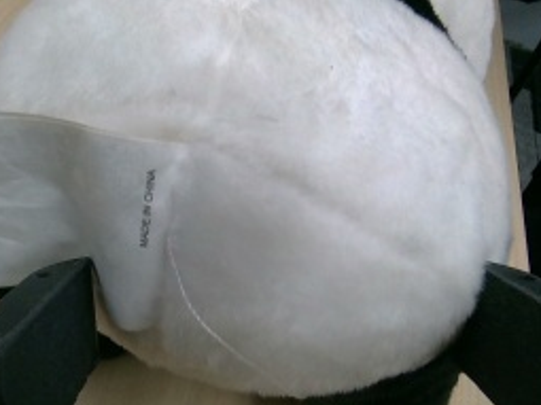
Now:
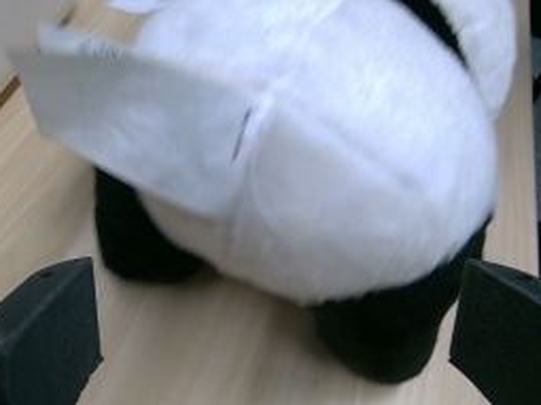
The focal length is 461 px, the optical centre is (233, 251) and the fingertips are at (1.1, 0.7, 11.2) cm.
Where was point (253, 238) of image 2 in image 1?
[193, 352]
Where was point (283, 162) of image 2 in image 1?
[219, 244]
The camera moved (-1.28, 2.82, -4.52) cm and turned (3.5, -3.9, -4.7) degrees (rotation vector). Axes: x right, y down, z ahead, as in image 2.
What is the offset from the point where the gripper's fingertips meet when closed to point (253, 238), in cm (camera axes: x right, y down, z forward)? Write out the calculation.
Same point in image 1: (193, 352)
Lens distortion: small
Without the rotation = (193, 352) rotated by (-3.5, 3.9, 4.7) degrees = (215, 379)
Shift in y = 379 − 238 = 141 px
Pixels from centre = 379 − 251 = 128 px
Depth = (focal length × move down − pixels from centre × move ahead) ÷ shift = (461 × 2.82 − 128 × (-4.52)) ÷ 141 = (1300.02 − (-578.56)) ÷ 141 = 1878.58 ÷ 141 = 13.3 cm
Right of the camera = (x − centre x) × depth ÷ focal length = (253 − 233) × 13.3 ÷ 461 = 0.6 cm
Down from the camera = (y − centre y) × depth ÷ focal length = (238 − 251) × 13.3 ÷ 461 = -0.4 cm
From the fingertips = (right, down, depth) − fingertips = (0.6, -0.4, 13.3) − (1.1, 0.7, 11.2) = (-0.5, -1.1, 2.1) cm
If I closed now, would that point be between the fingertips? no
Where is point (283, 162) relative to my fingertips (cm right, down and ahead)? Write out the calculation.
Same point in image 1: (219, 244)
Lens distortion: small
Without the rotation = (219, 244) rotated by (-3.5, 3.9, 4.7) degrees = (250, 272)
Shift in y = 272 − 162 = 110 px
Pixels from centre = 272 − 251 = 21 px
Depth = (focal length × move down − pixels from centre × move ahead) ÷ shift = (461 × 2.82 − 21 × (-4.52)) ÷ 110 = (1300.02 − (-94.92)) ÷ 110 = 1394.94 ÷ 110 = 12.7 cm
Right of the camera = (x − centre x) × depth ÷ focal length = (283 − 233) × 12.7 ÷ 461 = 1.4 cm
Down from the camera = (y − centre y) × depth ÷ focal length = (162 − 251) × 12.7 ÷ 461 = -2.5 cm
From the fingertips = (right, down, depth) − fingertips = (1.4, -2.5, 12.7) − (1.1, 0.7, 11.2) = (0.3, -3.2, 1.5) cm
If I closed now, would that point be between the fingertips? no
